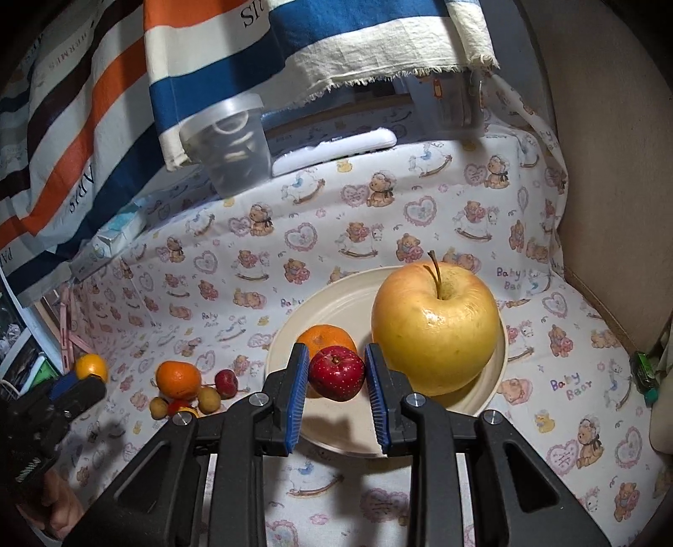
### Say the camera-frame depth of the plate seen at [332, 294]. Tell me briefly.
10.8 inches.

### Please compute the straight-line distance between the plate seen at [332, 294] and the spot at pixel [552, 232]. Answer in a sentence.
The distance is about 11.0 inches.

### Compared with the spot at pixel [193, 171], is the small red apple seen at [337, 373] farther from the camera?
No.

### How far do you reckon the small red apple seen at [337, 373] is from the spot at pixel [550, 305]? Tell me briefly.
Best guess: 9.0 inches.

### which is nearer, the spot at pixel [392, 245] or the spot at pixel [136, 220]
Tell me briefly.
Going with the spot at pixel [392, 245].

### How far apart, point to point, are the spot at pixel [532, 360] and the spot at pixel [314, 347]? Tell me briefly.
About 7.1 inches.

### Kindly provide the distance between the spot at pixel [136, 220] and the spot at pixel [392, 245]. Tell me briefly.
Around 17.0 inches, point to point.

